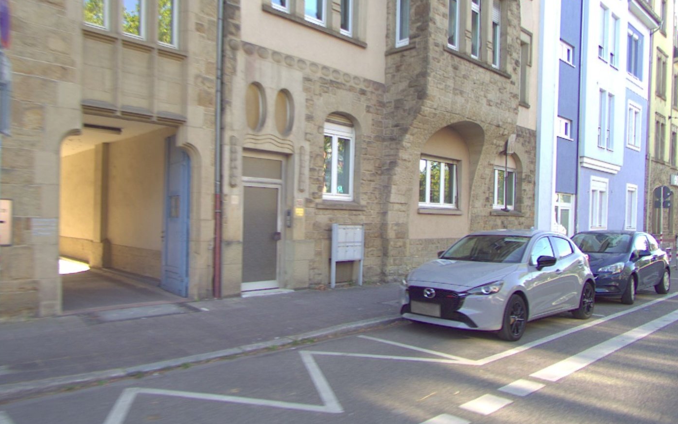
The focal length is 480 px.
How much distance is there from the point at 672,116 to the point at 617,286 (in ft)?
81.6

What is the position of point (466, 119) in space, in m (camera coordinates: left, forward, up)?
(-3.22, 12.95, 2.28)

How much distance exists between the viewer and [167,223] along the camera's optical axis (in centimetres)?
907

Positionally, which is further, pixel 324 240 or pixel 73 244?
pixel 73 244

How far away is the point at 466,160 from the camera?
14189mm

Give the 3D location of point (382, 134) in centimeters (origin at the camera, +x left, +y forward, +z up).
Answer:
(-99, 1170, 175)

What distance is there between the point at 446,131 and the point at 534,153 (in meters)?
5.74

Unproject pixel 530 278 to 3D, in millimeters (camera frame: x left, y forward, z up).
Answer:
(-2640, 7097, -898)

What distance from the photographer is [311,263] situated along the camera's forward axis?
10.1 meters

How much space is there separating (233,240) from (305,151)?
8.11ft

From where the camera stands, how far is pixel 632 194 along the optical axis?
25093 mm

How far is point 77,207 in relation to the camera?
13.5 metres

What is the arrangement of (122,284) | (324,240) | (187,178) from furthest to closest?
1. (324,240)
2. (122,284)
3. (187,178)

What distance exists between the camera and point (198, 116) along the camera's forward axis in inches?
323

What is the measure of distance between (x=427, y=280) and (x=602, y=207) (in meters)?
18.1

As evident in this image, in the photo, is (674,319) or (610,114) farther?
(610,114)

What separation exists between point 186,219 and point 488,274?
5.05 meters

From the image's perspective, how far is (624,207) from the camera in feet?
79.8

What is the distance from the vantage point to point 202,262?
826 cm

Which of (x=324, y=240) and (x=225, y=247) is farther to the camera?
(x=324, y=240)

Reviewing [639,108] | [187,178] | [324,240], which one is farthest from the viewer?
[639,108]

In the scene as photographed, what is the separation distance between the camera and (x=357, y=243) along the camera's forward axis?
10778mm

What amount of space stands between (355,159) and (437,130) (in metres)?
2.92
